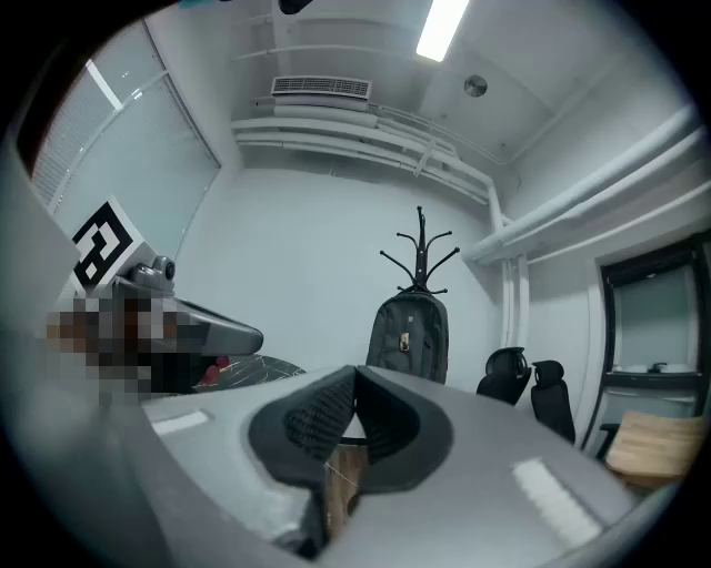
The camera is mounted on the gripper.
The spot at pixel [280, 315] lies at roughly 130 centimetres from the camera.
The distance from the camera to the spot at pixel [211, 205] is 134 centimetres.
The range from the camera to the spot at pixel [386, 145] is 136 centimetres.
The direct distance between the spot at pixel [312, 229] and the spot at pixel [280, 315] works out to 82 centimetres.
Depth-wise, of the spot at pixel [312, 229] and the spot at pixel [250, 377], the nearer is the spot at pixel [250, 377].
